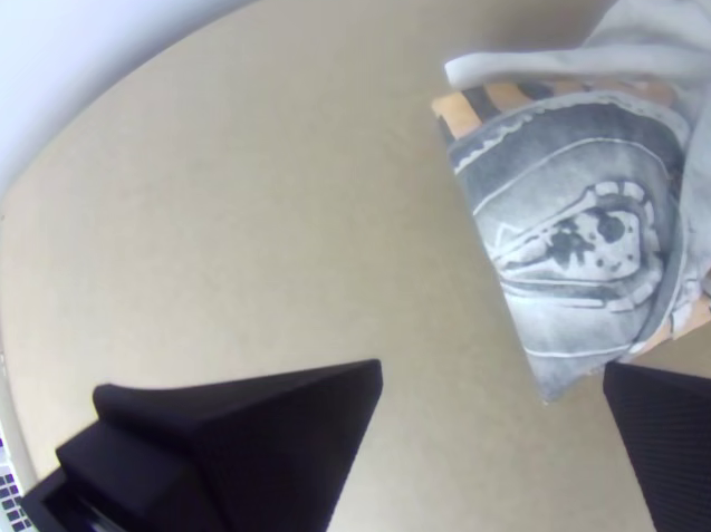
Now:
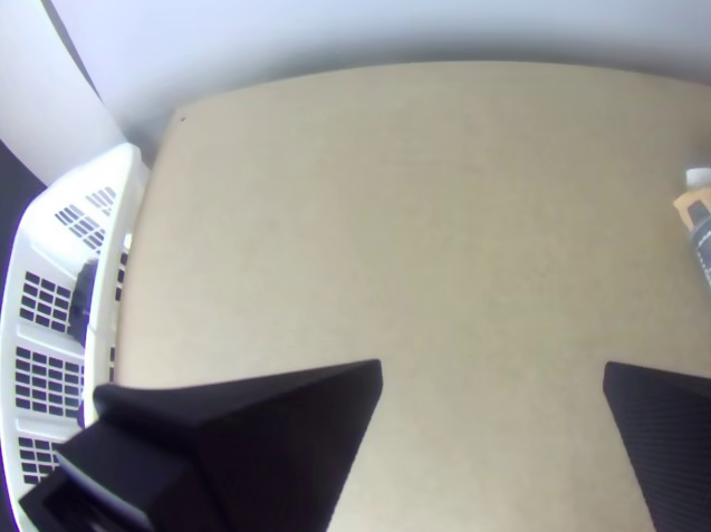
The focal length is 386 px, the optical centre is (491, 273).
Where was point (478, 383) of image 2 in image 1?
hidden
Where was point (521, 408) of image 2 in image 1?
hidden
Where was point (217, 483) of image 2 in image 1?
on the gripper
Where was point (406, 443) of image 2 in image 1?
hidden
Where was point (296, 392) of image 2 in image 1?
on the gripper
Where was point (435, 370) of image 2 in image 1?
hidden
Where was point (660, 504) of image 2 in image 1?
on the gripper
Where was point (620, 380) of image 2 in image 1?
on the gripper
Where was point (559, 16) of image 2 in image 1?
out of view
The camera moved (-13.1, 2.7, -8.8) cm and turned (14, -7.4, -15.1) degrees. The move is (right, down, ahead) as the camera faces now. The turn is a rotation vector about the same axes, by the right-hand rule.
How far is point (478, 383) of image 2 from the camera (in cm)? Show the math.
Same point in image 1: hidden, so can't triangulate
Estimated depth ≈ 26.0 cm
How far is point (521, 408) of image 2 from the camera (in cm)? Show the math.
Same point in image 1: hidden, so can't triangulate
Estimated depth ≈ 25.7 cm
